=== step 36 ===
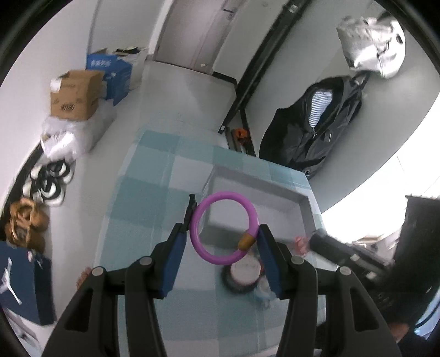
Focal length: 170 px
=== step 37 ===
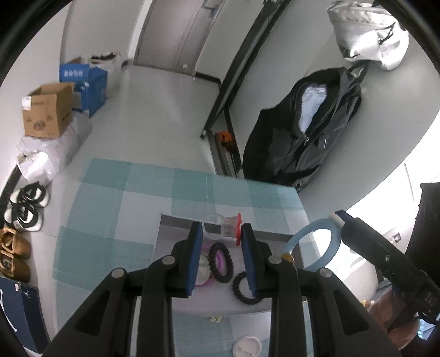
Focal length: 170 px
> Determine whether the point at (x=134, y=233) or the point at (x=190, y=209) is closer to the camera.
the point at (x=134, y=233)
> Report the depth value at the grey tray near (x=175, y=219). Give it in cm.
approximately 16.6 centimeters
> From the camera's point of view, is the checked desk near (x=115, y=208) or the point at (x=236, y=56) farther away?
the point at (x=236, y=56)
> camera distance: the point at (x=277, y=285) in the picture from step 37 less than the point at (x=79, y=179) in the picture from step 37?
yes
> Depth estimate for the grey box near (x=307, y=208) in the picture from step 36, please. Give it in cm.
approximately 27.1 centimeters
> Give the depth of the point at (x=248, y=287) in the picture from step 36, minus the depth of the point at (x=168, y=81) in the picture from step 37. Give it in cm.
-132.5 centimeters
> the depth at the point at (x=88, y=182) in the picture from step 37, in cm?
approximately 19.4 centimeters
